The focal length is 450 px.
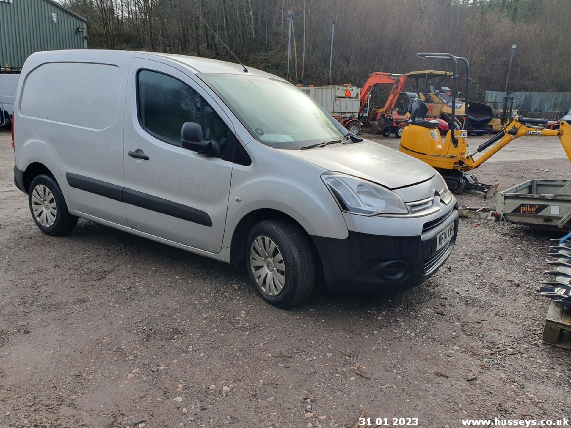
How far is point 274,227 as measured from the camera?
3336 mm

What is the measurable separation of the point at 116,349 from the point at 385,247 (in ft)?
6.26

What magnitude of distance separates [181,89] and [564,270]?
131 inches

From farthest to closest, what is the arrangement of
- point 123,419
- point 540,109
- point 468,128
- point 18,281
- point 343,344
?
1. point 540,109
2. point 468,128
3. point 18,281
4. point 343,344
5. point 123,419

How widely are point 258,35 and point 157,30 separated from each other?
276 inches

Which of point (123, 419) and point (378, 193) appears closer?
point (123, 419)

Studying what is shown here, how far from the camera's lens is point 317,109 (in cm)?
448

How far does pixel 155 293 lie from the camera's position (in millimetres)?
3766

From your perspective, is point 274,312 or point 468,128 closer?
point 274,312

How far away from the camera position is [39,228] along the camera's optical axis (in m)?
5.17

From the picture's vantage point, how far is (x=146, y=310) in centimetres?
348

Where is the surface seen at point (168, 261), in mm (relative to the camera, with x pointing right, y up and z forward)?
(-1146, -468, 4449)

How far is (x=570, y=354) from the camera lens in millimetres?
2986

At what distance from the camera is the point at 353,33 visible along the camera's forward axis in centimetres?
3225

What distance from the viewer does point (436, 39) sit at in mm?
36531

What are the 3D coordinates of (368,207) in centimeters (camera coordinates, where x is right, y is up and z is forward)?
(57, 5, 311)

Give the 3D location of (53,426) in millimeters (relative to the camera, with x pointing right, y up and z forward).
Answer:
(-1168, -1070, 2277)

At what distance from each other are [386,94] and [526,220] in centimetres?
2682

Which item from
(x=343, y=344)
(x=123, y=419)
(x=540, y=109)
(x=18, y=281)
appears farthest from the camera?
(x=540, y=109)

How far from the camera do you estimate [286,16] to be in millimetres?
30953

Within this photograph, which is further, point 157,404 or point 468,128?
point 468,128

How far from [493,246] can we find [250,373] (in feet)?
11.9

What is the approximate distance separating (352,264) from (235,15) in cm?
3174
